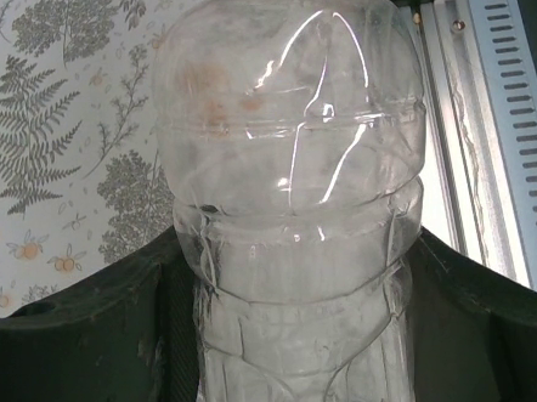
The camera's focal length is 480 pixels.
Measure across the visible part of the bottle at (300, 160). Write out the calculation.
Real size ≈ 5.5 cm
Opposite edges: (163, 160), (423, 160)
Size in the image = 423 - 163 = 260 px
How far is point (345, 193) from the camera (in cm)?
8.9
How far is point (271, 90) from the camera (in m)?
0.088
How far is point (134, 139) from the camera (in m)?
0.406
